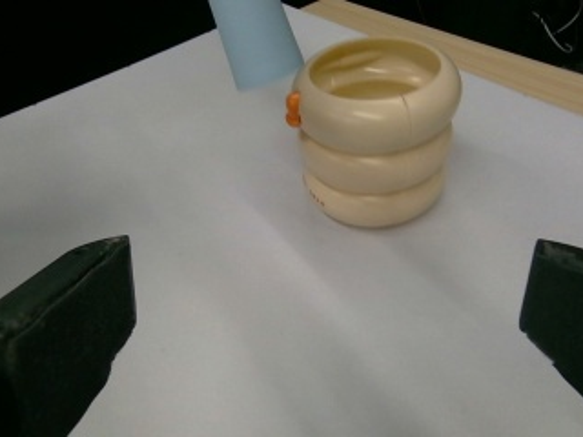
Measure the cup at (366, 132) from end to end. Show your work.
Actual size ≈ 12.9 cm
Opposite edges: (348, 225), (385, 37)
Size in pixels = √((385 - 348)² + (225 - 37)²) = 192 px
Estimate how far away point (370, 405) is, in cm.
20.5
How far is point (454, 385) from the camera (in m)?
0.205
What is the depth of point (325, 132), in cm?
22.5
